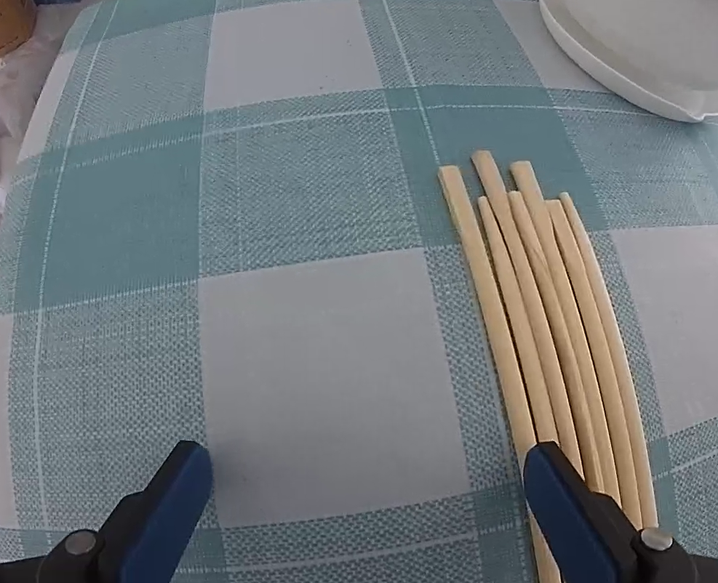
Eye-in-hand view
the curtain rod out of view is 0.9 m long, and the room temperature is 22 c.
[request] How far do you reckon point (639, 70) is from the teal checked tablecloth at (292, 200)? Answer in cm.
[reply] roughly 15 cm
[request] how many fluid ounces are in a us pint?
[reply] 16 fluid ounces
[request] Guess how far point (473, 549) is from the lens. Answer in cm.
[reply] roughly 11 cm
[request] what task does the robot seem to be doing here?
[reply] probably picking up or sorting wooden sticks
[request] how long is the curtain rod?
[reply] the curtain rod is 0.9 m long.
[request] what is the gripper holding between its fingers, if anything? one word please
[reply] nothing
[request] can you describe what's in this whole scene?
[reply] a bunch of thin, light wooden sticks that look like chopsticks lies side by side on a teal and white checked cloth. part of a smooth white object with a curved rim shows at the top right, and there's something brown and some pale, crinkly material at the top left. two dark blue gripper fingers come in from the bottom.
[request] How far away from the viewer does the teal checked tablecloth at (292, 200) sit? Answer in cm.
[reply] roughly 14 cm
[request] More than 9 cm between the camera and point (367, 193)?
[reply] yes
